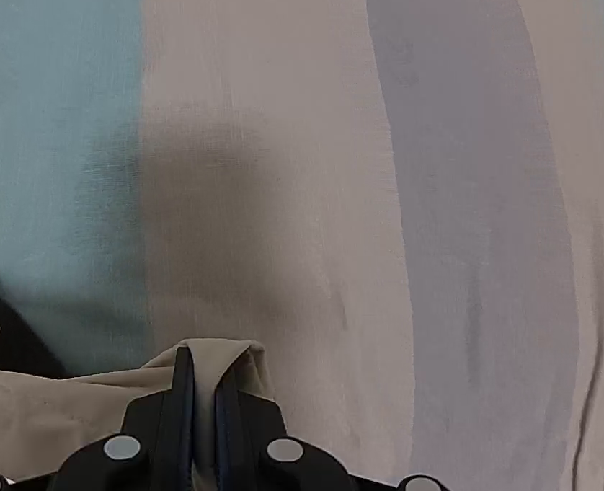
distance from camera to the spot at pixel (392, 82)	0.26 metres
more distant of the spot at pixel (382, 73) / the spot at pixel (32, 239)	the spot at pixel (382, 73)
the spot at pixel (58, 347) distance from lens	0.20 metres
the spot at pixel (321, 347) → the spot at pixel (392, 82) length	0.16 metres
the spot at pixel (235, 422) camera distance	0.09 metres
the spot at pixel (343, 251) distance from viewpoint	0.24 metres
